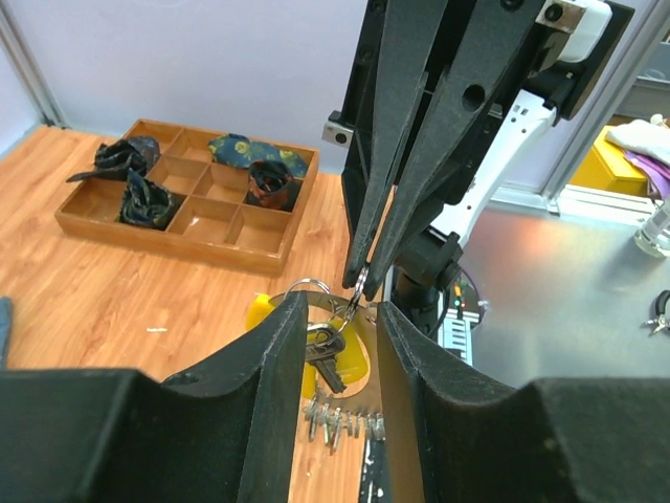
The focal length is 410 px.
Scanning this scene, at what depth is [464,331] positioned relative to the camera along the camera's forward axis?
1.929ft

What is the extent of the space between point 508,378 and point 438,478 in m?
0.545

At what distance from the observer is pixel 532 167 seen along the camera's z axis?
767mm

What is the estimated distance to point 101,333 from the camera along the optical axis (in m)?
0.536

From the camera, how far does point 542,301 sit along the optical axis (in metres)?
0.637

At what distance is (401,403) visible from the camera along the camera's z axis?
0.267ft

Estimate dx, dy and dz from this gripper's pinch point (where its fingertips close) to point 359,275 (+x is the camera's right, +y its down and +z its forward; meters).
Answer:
(0.007, -0.011, 0.001)

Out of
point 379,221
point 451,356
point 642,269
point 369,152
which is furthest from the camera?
point 642,269

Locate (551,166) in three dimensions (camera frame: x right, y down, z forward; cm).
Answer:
(39.2, -16.6, 75.9)

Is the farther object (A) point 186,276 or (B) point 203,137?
(B) point 203,137

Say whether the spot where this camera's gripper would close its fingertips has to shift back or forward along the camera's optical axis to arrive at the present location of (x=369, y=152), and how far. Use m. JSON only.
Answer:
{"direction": "forward", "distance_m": 0.026}

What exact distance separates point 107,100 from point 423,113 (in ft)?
2.806

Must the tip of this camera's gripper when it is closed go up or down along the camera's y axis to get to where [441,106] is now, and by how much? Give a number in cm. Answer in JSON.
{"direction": "up", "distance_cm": 7.2}

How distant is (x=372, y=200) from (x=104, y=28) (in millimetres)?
784

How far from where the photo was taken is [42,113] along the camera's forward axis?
2.713ft

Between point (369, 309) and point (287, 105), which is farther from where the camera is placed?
point (287, 105)

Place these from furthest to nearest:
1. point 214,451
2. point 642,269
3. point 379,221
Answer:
1. point 642,269
2. point 379,221
3. point 214,451

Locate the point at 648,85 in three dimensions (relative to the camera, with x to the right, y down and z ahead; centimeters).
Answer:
(131.7, -72.7, 173.3)

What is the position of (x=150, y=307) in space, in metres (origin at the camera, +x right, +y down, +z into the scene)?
(-0.267, 0.073, 0.568)

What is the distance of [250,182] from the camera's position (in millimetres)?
640

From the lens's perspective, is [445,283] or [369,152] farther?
[445,283]

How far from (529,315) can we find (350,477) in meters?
0.355

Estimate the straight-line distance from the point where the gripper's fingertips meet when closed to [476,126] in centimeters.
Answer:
9.6

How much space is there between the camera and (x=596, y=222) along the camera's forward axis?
0.767 meters

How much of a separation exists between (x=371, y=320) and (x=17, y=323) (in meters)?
0.578

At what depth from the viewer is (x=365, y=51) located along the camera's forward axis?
6.78 inches

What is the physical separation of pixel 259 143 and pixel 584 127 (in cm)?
55.7
